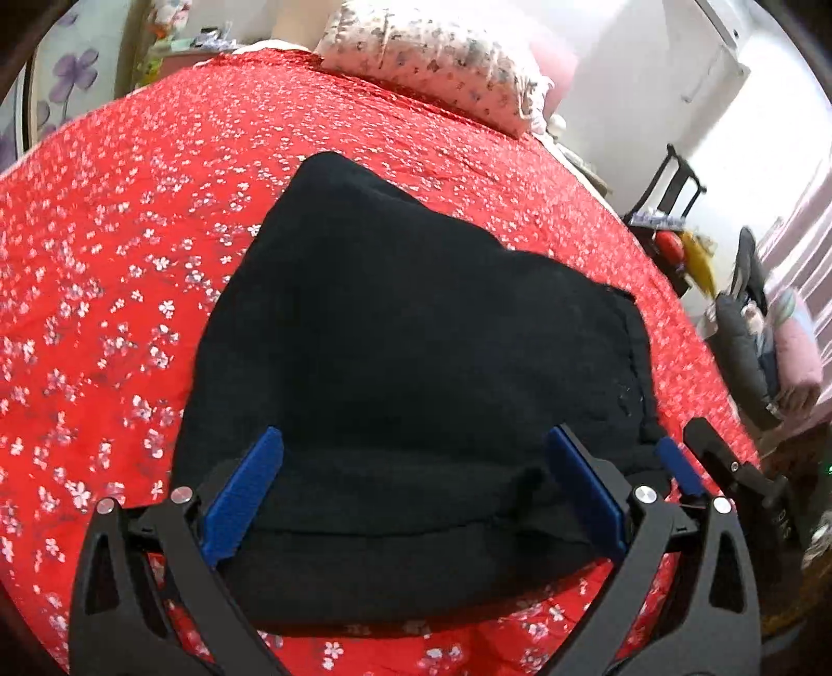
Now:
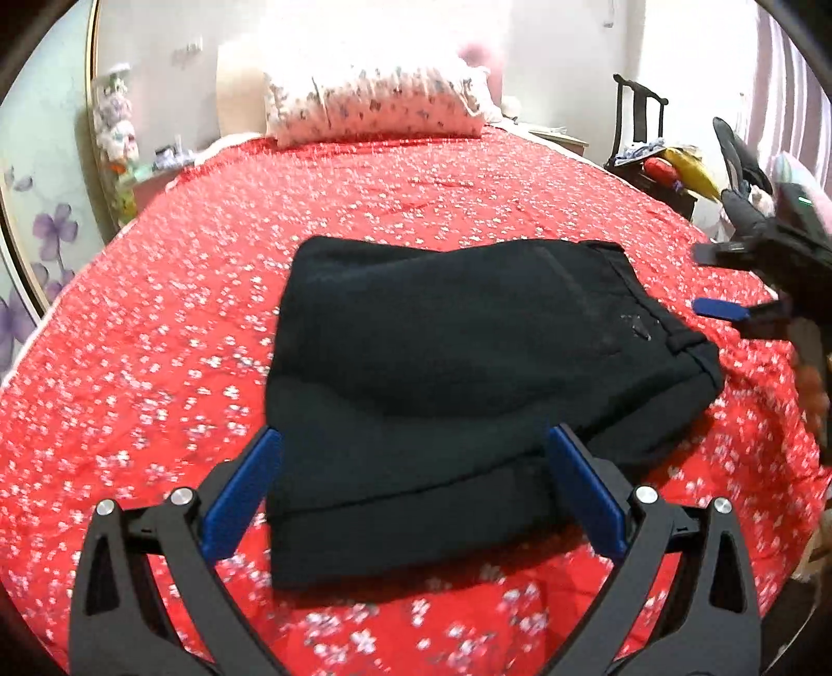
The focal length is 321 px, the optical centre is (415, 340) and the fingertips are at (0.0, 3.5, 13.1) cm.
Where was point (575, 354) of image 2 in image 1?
[563, 406]
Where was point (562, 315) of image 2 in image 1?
[562, 354]
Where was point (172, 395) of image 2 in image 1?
[101, 289]
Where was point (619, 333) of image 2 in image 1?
[607, 398]
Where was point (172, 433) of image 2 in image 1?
[86, 338]
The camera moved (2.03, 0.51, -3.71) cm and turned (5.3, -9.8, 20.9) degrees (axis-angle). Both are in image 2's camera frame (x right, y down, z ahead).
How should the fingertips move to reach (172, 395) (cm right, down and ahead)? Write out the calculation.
In image 1: (101, 289)
Lens distortion: too large to triangulate
Depth: about 18.2 cm
Right of the camera: about -17.8 cm
Down from the camera: about 4.1 cm
From the fingertips = (right, down, depth) - fingertips = (-17.8, 4.1, 18.2) - (0.0, 3.5, 13.1) = (-17.8, 0.6, 5.1) cm
Between the fingers? no
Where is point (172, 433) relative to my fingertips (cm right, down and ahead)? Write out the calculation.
In image 1: (86, 338)
Lens distortion: too large to triangulate
Depth: about 15.9 cm
Right of the camera: about -16.0 cm
Down from the camera: about 6.2 cm
From the fingertips = (right, down, depth) - fingertips = (-16.0, 6.2, 15.9) - (0.0, 3.5, 13.1) = (-16.0, 2.7, 2.8) cm
Between the fingers? no
